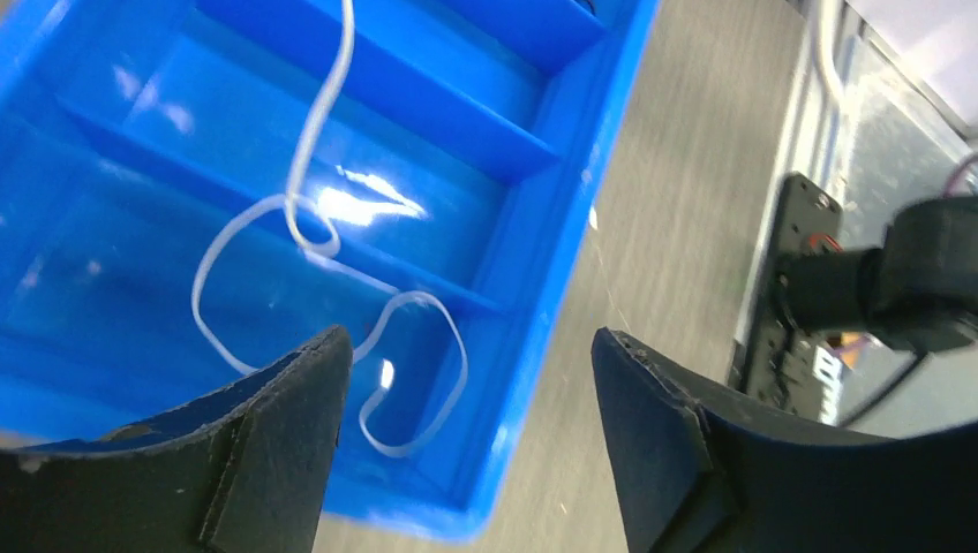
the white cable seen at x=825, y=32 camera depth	45.8 cm.
